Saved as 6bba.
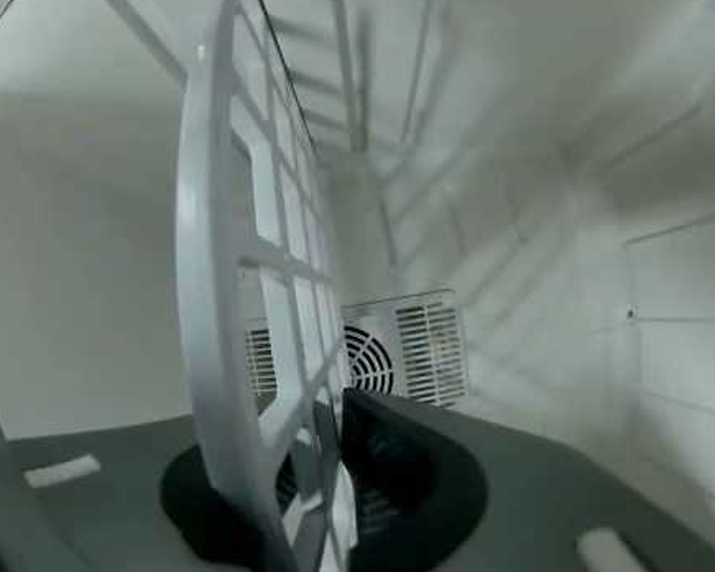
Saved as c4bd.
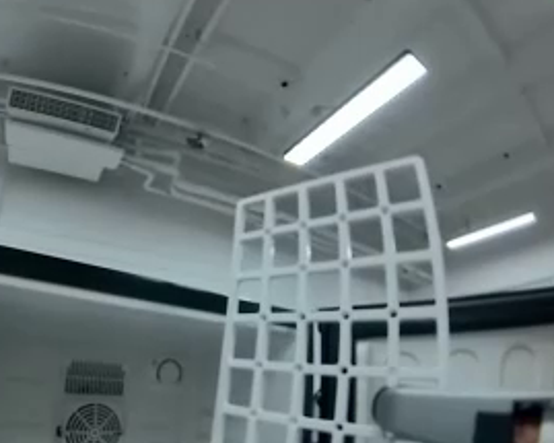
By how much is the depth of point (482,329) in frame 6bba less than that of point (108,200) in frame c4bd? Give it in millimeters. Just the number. 2402
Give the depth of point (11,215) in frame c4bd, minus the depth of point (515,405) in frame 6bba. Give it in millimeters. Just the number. 1768
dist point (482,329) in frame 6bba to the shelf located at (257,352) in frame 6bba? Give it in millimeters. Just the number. 189
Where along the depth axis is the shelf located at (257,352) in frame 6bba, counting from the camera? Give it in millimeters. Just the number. 194
